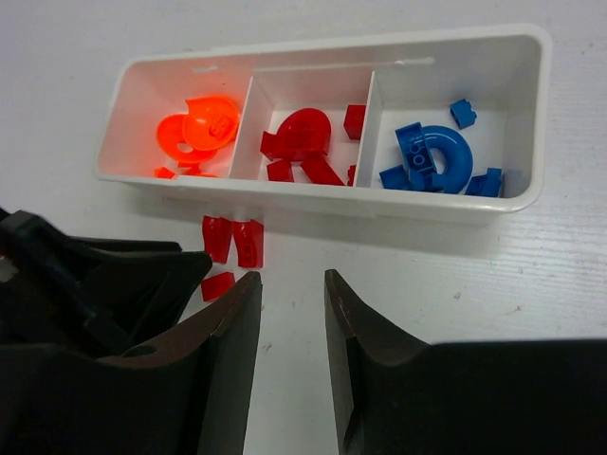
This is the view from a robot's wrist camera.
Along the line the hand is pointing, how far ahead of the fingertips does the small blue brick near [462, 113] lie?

About 12.5 centimetres

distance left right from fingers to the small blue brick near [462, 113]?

Right by 10.5 centimetres

